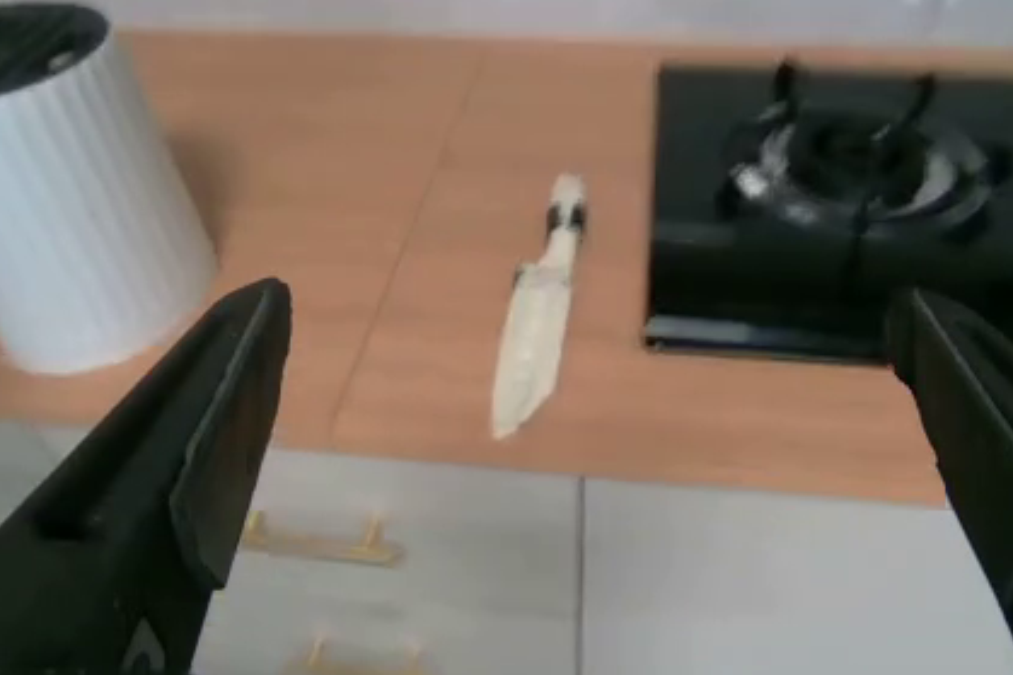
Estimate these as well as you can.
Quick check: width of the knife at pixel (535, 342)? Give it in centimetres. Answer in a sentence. The true width of the knife at pixel (535, 342) is 4.3 centimetres.
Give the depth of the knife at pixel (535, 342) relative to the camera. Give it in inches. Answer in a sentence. From the lens, the knife at pixel (535, 342) is about 20.8 inches away.
